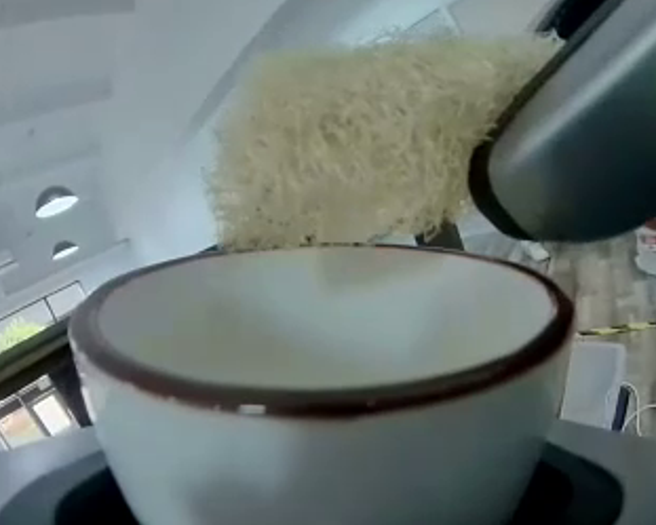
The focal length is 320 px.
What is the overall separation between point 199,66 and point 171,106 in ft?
2.21

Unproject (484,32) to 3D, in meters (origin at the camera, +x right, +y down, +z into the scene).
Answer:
(1.642, -2.389, 2.732)

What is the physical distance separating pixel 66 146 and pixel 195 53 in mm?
2954

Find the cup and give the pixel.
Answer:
(319,422)

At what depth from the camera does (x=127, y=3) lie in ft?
7.97

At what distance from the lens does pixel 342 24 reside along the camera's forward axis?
3325 millimetres

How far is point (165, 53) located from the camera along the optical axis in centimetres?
250.8

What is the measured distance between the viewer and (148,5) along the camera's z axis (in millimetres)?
2345

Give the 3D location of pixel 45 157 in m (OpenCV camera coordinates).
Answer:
(-3.999, -1.517, 3.485)

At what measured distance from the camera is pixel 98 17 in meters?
2.35

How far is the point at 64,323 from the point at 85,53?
12.791ft

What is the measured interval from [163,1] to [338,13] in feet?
6.54

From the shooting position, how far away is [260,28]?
1.83 metres

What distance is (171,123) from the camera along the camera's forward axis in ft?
9.66

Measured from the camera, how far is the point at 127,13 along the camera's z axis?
2.54 meters
